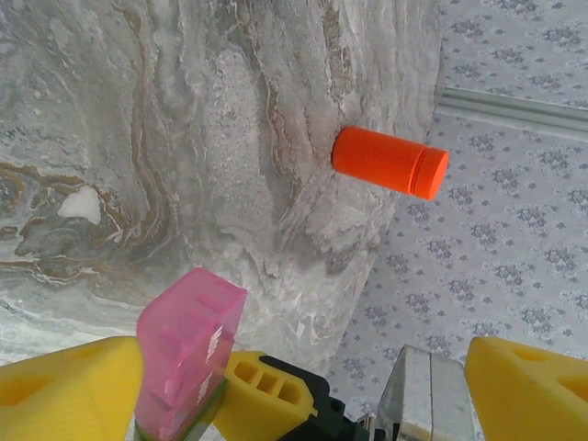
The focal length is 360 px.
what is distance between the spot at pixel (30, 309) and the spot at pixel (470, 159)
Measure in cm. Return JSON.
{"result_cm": 74.8}
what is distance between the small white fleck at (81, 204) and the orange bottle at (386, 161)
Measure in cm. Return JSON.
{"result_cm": 27.0}
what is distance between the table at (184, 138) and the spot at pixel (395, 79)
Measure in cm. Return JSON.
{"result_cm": 34.8}
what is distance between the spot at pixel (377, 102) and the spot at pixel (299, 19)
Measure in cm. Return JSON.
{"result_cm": 20.1}
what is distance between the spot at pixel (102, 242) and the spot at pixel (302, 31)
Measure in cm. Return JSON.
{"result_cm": 20.7}
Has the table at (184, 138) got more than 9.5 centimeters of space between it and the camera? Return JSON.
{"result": true}
